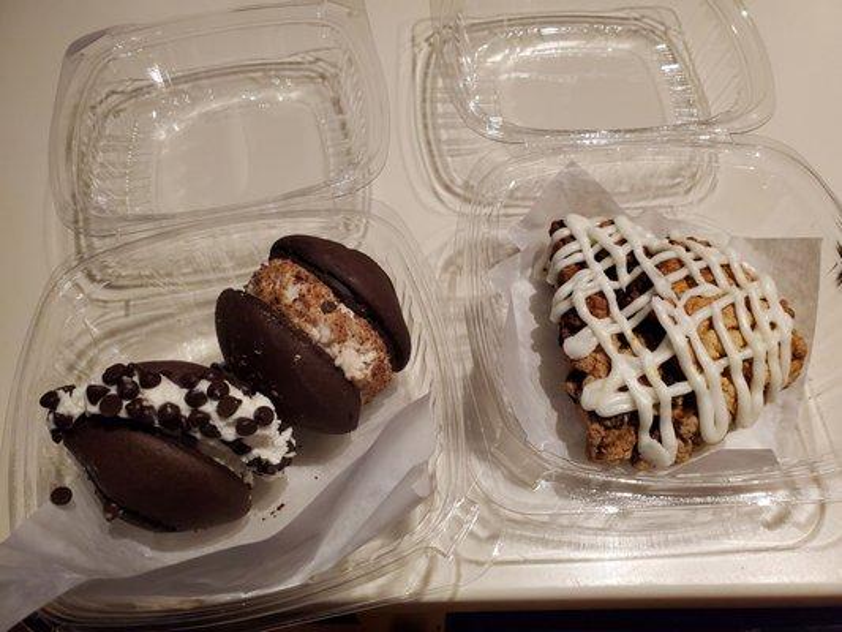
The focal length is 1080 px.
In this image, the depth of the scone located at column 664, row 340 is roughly 15.9 inches.
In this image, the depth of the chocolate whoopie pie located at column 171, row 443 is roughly 14.8 inches.
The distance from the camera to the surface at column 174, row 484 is 14.7 inches.
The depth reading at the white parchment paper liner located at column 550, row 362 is 17.0 inches.
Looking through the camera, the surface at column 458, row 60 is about 19.6 inches away.
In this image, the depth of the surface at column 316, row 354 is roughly 15.4 inches.
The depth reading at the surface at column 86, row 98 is 19.8 inches.
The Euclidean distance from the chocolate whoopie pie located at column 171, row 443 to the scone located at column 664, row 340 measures 7.2 inches.
